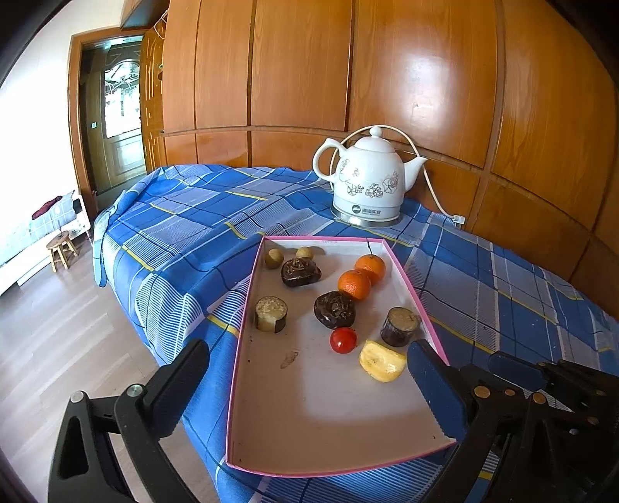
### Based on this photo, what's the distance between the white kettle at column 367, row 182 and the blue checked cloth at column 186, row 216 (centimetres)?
39.4

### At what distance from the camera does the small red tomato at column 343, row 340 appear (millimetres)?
212

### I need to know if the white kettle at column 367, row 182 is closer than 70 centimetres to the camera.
Yes

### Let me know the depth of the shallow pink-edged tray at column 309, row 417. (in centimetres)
17.1

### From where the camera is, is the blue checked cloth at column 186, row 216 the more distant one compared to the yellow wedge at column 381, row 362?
Yes

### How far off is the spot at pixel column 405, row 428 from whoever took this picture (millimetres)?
159

